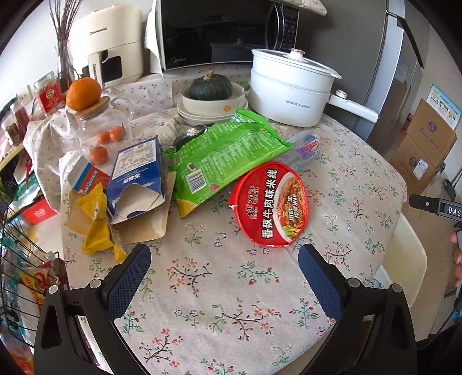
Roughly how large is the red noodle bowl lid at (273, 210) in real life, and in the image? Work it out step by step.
Actual size ≈ 11.0 cm
Opposite edges: (255, 167), (288, 245)
Apparent size = √((288 − 255)² + (245 − 167)²) = 85 px
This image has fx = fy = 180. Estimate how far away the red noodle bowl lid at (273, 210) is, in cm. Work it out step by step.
Depth = focal length × actual size ÷ apparent size = 180 × 11.0 ÷ 85 = 23.3 cm
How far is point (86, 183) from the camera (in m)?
0.228
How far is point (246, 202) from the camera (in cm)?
21.4
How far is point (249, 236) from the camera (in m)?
0.207
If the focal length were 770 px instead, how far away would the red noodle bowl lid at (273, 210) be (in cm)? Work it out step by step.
Depth = focal length × actual size ÷ apparent size = 770 × 11.0 ÷ 85 = 99.6 cm
